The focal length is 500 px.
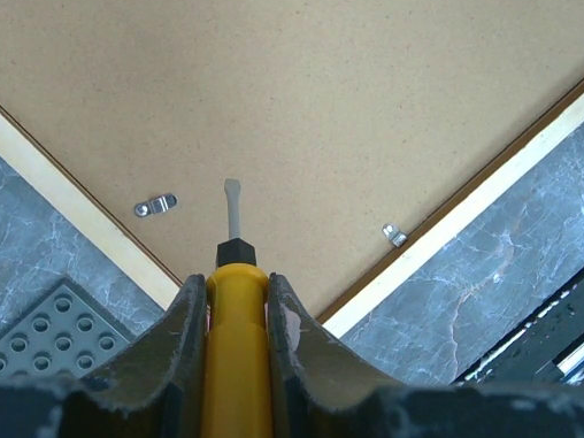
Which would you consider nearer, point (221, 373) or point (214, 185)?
point (221, 373)

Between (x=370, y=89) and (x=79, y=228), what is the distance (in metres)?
0.168

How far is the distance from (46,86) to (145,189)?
2.64 inches

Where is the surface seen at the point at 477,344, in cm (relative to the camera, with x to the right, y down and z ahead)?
(12.6, 8.6, 35.3)

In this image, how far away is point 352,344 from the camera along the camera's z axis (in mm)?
323

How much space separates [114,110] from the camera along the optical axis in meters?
0.235

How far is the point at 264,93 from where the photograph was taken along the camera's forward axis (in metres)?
0.256

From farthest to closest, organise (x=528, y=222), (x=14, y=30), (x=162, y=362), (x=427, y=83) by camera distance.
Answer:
(x=528, y=222) → (x=427, y=83) → (x=14, y=30) → (x=162, y=362)

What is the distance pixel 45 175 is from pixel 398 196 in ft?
0.625

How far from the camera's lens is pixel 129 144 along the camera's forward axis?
0.242 m

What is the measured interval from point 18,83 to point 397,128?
0.642ft

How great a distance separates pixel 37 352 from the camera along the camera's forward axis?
254 millimetres

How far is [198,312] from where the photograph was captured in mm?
109

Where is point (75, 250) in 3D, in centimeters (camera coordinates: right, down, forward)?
(-11.6, 1.7, 25.6)

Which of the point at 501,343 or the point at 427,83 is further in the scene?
the point at 501,343

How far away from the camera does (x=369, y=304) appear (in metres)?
0.295

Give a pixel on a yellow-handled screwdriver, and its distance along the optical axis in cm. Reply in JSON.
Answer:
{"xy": [237, 348], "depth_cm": 10.3}

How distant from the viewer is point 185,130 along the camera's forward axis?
24.8cm
